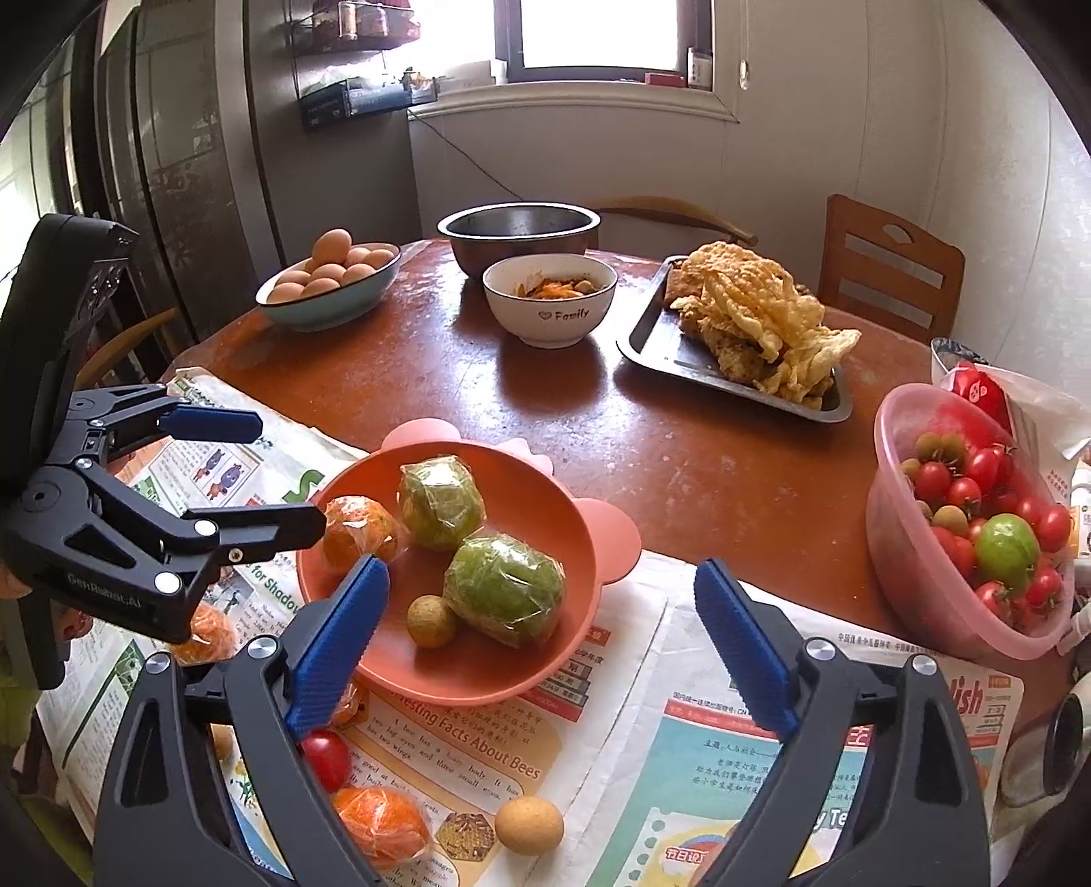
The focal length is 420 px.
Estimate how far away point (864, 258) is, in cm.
66.1
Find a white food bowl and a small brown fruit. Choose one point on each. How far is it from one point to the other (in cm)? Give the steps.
White food bowl: pixel (549, 321), depth ~ 31.0 cm
Small brown fruit: pixel (431, 619), depth ~ 16.4 cm
Difference in the image plane ~ 17.9 cm
Depth difference = 31.0 - 16.4 = 14.6 cm
Distance = sqrt(difference in the image plane**2 + depth difference**2) = sqrt(17.9**2 + 14.6**2) = 23.1 cm
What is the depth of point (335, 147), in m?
0.698
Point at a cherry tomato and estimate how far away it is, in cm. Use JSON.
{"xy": [326, 758], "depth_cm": 11.7}
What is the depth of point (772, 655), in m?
0.071
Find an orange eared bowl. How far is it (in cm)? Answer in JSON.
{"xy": [546, 505], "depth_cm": 21.2}
